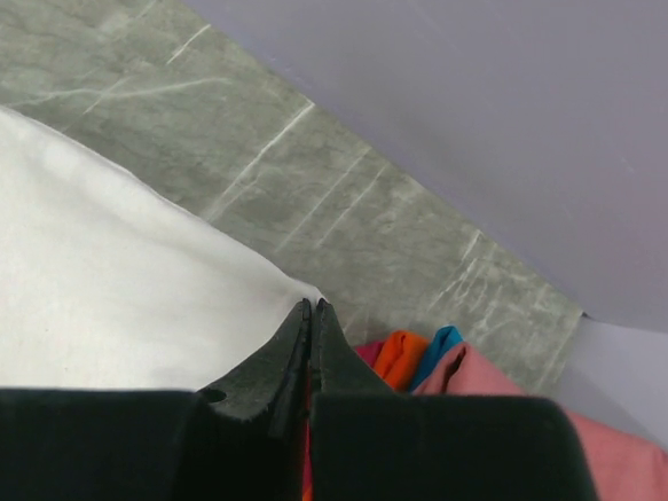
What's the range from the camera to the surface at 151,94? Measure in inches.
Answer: Looks like 8.6 inches.
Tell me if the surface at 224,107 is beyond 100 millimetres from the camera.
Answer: Yes
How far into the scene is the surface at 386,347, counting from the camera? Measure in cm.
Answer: 24.9 centimetres or so.
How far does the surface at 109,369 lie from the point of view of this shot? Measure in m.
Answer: It's roughly 0.212 metres from the lens.
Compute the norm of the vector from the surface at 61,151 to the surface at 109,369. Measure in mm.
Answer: Estimated: 102 millimetres.
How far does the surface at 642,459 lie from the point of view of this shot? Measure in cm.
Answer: I'd estimate 32.1 centimetres.
